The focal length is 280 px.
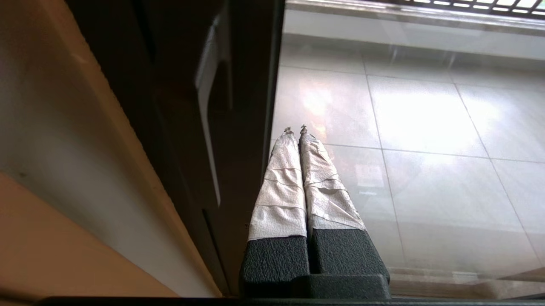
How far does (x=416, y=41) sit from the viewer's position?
207.0cm

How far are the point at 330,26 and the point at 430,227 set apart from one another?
1.50 metres

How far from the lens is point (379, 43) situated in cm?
210.6

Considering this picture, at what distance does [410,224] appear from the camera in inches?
55.28

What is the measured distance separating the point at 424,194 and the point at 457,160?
1.192 ft

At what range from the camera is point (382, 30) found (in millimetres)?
2022

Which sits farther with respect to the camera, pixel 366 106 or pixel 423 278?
pixel 366 106

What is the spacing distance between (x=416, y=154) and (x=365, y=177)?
38.5 centimetres

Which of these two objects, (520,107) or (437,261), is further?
(520,107)

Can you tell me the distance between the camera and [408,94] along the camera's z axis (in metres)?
1.87

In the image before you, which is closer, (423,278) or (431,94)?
(423,278)

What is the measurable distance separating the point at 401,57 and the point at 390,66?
5.35 inches

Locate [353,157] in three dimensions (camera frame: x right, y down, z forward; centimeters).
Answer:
(45.9, 0.2, 157.5)

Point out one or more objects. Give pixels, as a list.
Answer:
- door [238,106]
- small handle [205,97]

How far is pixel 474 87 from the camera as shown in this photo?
1925 millimetres

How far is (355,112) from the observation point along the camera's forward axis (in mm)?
1760

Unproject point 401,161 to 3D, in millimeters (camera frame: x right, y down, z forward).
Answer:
(746, 21, 1600)

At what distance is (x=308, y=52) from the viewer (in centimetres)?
200.4
